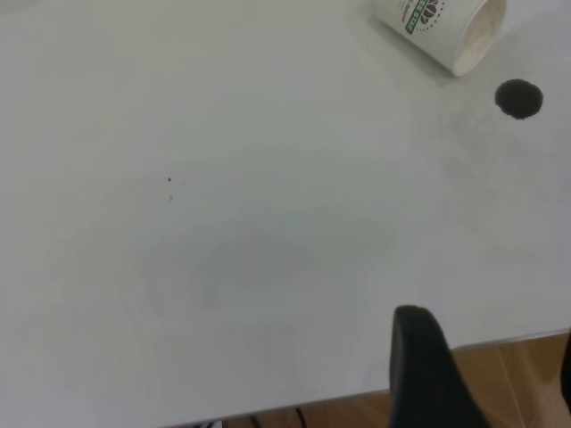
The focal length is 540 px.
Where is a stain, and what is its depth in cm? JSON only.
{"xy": [519, 98], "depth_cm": 58.8}
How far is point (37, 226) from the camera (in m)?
0.540
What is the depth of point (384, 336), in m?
0.484
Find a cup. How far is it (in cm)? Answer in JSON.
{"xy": [439, 28], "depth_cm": 55.2}
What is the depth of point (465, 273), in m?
0.507
